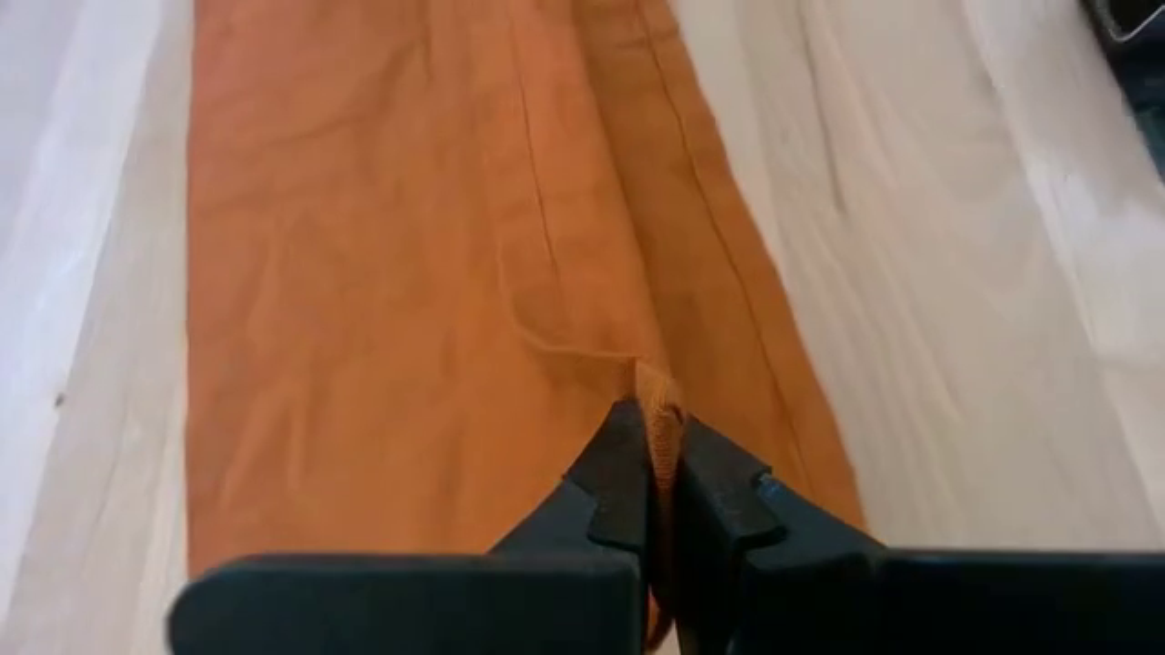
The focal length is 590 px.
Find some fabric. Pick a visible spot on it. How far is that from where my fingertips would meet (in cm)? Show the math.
Where the fingertips would meet: at (642, 436), depth ≈ 11.0 cm
Fabric: at (483, 266), depth ≈ 21.2 cm
Forward = object depth − fingertip depth = 21.2 − 11.0 = 10.2 cm
Right of the fingertips ≈ -4.7 cm
Down from the fingertips ≈ -4.3 cm
Straight-line distance = √(forward² + right² + down²) = √(10.2² + (-4.7)² + (-4.3)²) = 12.0 cm
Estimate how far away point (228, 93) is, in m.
0.258
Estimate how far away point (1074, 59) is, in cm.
23.2
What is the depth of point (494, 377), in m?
0.199
